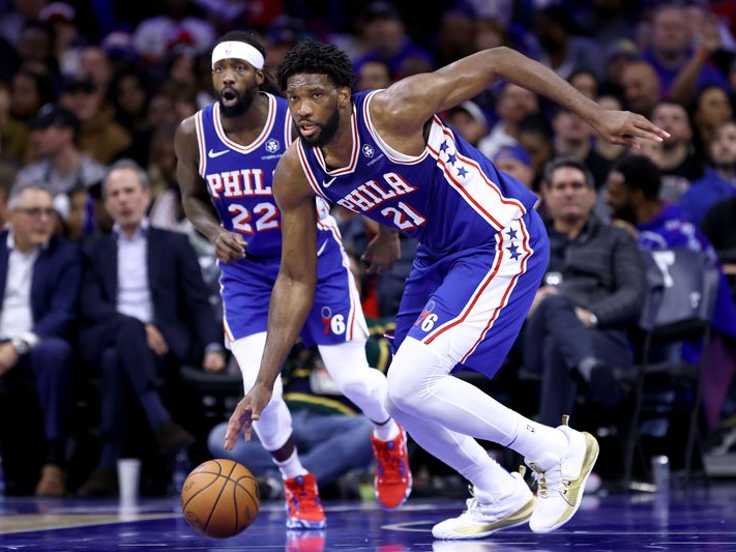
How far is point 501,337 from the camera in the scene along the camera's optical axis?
9705mm

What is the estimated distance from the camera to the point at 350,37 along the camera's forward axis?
24.3 meters

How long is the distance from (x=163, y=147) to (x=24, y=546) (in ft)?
30.9

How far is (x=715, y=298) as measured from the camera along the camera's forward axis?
50.8 ft

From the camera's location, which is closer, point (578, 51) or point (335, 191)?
point (335, 191)

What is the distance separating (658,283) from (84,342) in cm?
382

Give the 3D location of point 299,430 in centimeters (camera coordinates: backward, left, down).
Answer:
(-1491, 39, 88)

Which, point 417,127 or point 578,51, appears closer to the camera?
point 417,127

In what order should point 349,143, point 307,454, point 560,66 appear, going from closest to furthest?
point 349,143
point 307,454
point 560,66

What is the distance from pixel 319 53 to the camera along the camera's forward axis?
9132 mm

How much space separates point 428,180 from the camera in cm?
940

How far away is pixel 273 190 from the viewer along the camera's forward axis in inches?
385

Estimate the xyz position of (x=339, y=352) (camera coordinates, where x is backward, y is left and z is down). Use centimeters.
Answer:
(-1153, 13, 34)

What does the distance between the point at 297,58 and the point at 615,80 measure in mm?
12250

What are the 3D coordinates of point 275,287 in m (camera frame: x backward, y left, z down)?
(-9.90, 0.35, 0.04)

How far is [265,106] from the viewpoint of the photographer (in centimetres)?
1134

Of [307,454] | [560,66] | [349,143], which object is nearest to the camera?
[349,143]

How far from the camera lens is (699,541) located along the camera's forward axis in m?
9.42

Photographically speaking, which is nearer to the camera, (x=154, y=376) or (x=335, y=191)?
(x=335, y=191)

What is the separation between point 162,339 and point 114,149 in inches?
227

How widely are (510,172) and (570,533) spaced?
21.2 ft

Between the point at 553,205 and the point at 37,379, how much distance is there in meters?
3.51

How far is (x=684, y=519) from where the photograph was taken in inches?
446
